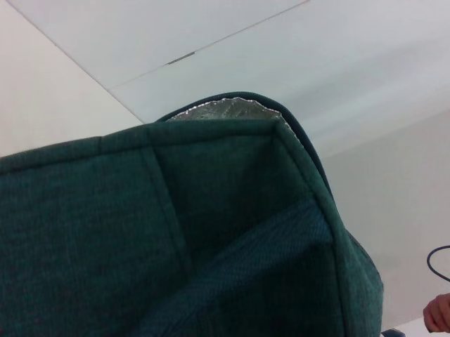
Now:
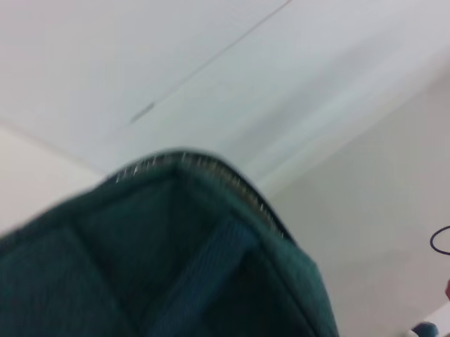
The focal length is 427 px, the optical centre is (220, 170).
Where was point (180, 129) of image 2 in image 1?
[212, 85]
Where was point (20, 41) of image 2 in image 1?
out of view
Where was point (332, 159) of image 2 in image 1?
[349, 153]
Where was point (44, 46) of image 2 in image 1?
out of view
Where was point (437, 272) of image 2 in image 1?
[422, 286]
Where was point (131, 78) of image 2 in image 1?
[179, 19]
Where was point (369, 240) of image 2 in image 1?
[364, 240]
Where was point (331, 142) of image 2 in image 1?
[352, 136]
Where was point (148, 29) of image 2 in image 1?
out of view
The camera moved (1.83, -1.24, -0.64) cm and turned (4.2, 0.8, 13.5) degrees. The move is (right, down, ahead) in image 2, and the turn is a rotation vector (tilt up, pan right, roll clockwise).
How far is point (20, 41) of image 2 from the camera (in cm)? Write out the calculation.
Match in image 1: out of view, so can't triangulate
Depth by eye ≈ 40.9 cm
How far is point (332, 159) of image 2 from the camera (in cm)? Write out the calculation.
Match in image 1: (349, 153)
Lens distortion: small
Corrected for the turn = (349, 153) rotated by (-4.2, -0.8, -13.5) degrees = (338, 155)
Parallax in x = 338 − 332 = 6 px, too small to triangulate
Depth by eye ≈ 160.1 cm
